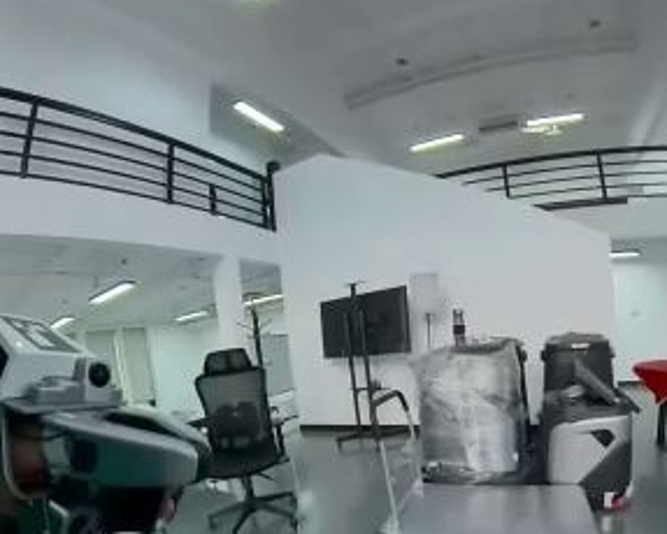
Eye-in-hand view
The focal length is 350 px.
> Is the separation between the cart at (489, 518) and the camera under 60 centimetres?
No
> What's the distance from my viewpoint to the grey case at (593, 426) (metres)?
1.485 metres
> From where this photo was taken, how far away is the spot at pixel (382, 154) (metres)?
8.747 metres
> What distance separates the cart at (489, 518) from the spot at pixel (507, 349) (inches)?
41.4 inches
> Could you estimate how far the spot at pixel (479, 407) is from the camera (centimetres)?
188.9 centimetres
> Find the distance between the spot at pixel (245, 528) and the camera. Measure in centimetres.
193.6 centimetres
